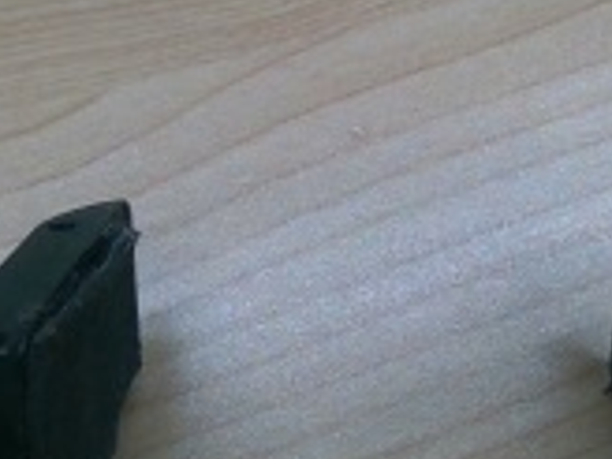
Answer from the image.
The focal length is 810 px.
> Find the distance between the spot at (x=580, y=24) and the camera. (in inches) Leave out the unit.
5.4
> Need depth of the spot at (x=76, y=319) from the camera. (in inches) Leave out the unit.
3.0
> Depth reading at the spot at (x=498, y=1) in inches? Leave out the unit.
5.5
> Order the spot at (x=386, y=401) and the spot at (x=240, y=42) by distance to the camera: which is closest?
spot at (x=386, y=401)
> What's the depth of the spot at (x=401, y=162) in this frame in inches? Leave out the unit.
4.8
